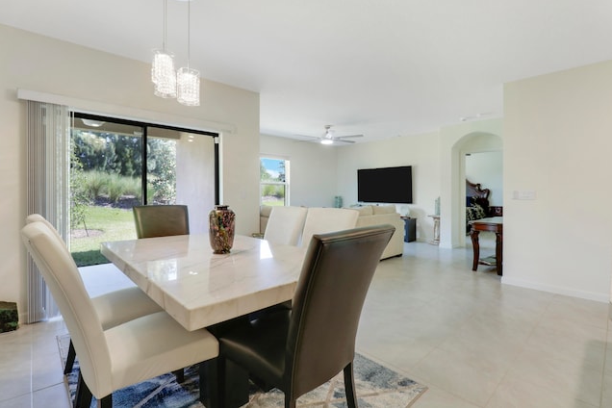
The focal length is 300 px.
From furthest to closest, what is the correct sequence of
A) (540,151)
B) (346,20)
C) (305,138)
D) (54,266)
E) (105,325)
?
(305,138) → (540,151) → (346,20) → (105,325) → (54,266)

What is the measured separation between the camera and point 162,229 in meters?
2.70

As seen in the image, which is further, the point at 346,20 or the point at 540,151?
the point at 540,151

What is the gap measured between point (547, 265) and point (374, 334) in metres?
2.45

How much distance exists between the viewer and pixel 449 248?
5903mm

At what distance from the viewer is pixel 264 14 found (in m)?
2.26

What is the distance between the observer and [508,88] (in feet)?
11.8

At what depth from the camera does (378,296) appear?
3169mm

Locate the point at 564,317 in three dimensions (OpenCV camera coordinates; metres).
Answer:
(2.34, 1.03, 2.68)

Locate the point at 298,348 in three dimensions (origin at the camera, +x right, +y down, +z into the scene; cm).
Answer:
(-2, 49, 101)

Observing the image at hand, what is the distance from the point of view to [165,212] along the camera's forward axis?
2760 millimetres

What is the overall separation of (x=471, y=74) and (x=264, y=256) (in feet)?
10.7

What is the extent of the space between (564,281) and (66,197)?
5.15m

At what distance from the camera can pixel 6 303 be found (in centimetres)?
243

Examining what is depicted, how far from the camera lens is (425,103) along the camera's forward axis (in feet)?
14.7

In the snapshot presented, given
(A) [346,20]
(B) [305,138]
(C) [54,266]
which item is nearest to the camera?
(C) [54,266]

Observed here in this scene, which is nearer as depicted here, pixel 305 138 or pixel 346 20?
pixel 346 20

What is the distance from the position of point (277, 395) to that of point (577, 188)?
3.64 meters

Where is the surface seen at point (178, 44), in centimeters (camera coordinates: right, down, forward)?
(-118, -147, 273)

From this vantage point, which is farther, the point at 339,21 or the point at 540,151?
the point at 540,151

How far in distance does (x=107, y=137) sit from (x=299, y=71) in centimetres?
220

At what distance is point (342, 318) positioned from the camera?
1.14 m

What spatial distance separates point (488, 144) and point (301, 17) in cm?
512
